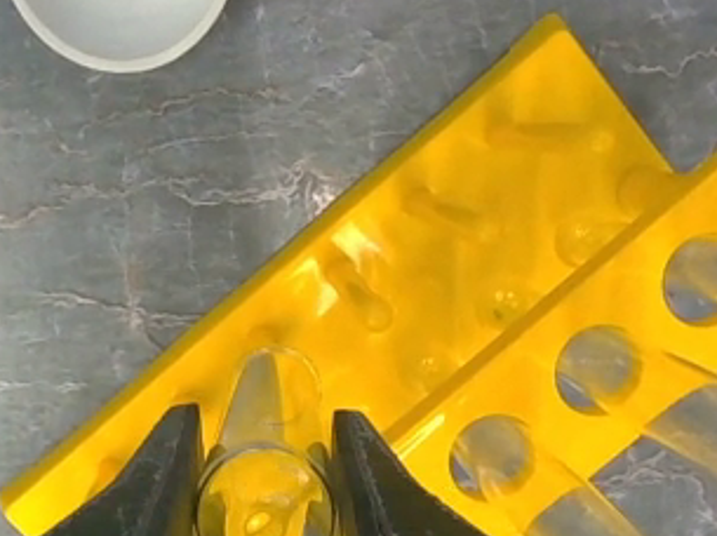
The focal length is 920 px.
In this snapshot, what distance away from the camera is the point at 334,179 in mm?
292

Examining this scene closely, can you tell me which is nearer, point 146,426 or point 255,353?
point 255,353

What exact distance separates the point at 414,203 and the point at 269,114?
0.173 feet

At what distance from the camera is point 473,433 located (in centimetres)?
21.6

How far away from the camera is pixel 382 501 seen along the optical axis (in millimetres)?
101

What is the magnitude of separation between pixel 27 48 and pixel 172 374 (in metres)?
0.109

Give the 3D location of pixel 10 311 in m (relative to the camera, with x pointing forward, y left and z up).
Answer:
(0.283, 0.110, -0.014)

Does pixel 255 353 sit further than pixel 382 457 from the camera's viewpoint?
Yes

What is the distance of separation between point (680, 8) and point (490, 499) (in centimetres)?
17.4

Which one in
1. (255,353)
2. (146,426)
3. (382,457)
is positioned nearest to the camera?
(382,457)

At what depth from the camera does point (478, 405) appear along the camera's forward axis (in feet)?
0.704

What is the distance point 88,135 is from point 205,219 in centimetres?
4.4

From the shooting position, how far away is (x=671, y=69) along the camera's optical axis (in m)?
0.302

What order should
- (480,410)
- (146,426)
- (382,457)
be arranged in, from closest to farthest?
(382,457) → (480,410) → (146,426)

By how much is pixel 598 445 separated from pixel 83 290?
16.1cm

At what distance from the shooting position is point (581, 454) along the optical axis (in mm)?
220

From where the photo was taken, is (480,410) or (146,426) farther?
(146,426)

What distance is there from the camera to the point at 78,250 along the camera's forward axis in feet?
0.929

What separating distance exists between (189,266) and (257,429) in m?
0.161

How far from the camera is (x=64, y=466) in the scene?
28.1cm

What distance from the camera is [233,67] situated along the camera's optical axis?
282mm

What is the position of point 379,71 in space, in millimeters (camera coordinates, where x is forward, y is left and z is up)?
(289, -6, 61)

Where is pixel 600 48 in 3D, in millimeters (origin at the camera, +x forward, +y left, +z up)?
(298, -75, 69)
